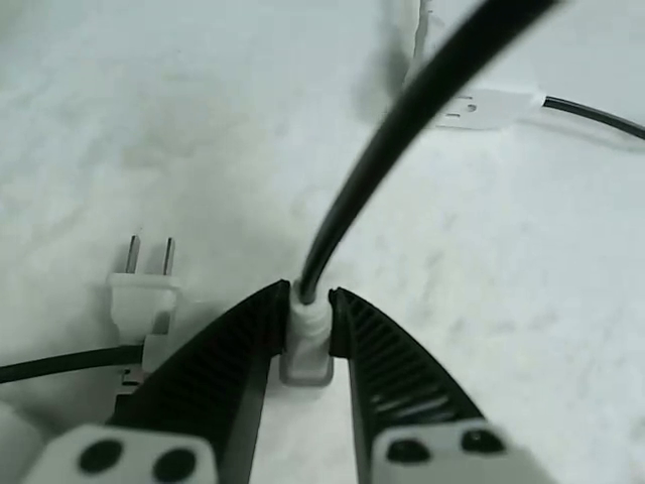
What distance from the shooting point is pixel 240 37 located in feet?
0.715

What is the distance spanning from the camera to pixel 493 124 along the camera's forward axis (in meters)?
0.199

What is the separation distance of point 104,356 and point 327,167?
0.109 metres

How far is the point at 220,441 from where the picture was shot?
7.9cm

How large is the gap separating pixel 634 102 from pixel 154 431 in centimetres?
24.6

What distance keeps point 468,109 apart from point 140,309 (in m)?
0.149

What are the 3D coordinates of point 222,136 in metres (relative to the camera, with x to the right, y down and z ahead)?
(-0.041, -0.043, 0.197)

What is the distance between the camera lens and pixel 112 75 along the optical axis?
207 millimetres

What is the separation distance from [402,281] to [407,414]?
0.305ft

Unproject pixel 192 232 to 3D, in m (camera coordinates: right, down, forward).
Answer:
(-0.048, -0.001, 0.179)

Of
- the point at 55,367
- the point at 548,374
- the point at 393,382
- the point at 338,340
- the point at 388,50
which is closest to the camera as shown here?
the point at 393,382

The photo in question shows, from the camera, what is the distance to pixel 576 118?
0.211 m

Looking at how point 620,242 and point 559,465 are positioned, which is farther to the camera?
point 620,242

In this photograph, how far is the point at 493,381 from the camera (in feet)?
0.537

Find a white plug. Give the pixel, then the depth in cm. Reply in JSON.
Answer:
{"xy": [305, 352], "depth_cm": 12.7}

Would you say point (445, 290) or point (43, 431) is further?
point (445, 290)

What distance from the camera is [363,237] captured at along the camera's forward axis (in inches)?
7.13

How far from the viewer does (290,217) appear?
0.184 metres
